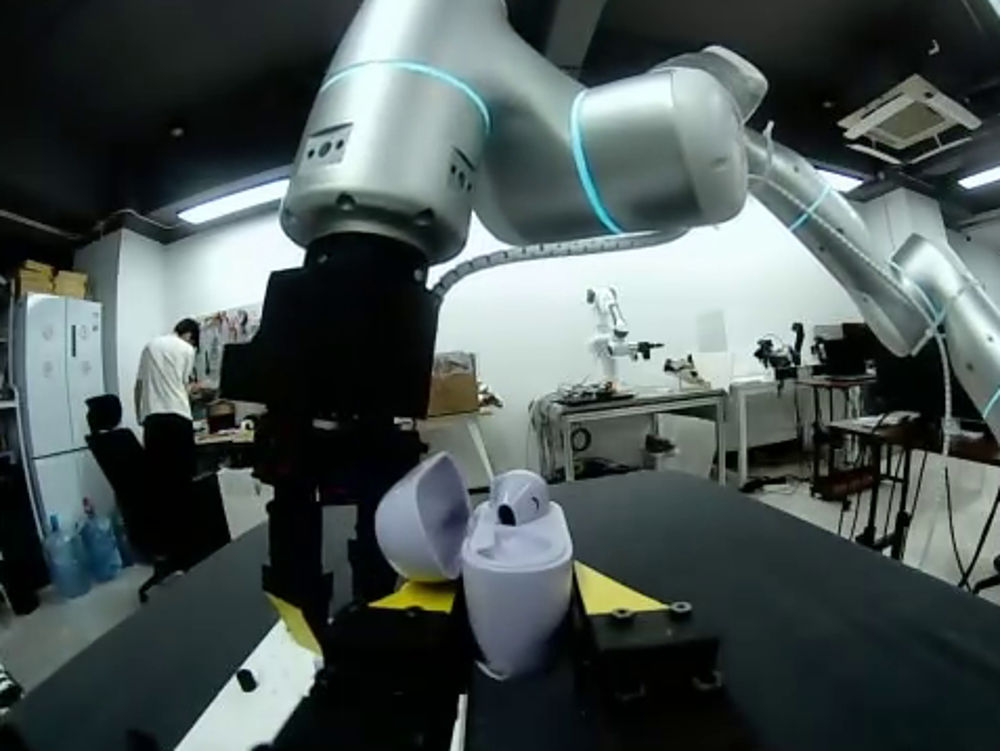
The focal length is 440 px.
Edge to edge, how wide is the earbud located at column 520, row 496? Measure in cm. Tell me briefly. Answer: Width-wise, the earbud located at column 520, row 496 comes in at 1.4 centimetres.
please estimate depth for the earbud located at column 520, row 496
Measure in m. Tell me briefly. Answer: The earbud located at column 520, row 496 sits 0.106 metres from the camera.
